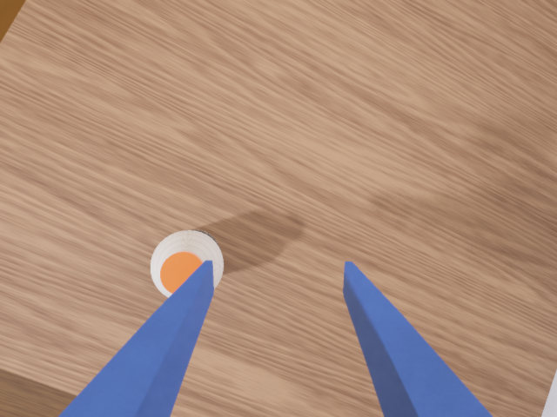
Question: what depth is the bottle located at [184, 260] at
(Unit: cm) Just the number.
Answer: 25

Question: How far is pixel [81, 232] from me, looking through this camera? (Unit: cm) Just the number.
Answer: 39

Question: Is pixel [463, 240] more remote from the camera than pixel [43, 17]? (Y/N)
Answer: Y

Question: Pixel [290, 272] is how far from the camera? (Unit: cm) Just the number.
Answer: 43

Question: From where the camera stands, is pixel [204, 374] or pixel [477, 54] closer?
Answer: pixel [204, 374]

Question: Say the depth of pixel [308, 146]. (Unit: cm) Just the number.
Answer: 44

